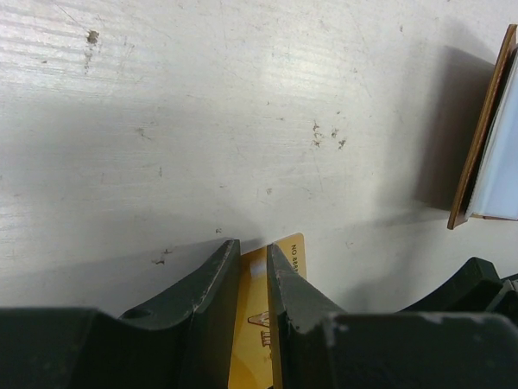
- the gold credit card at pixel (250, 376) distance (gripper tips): 77 millimetres
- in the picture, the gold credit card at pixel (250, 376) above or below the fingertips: below
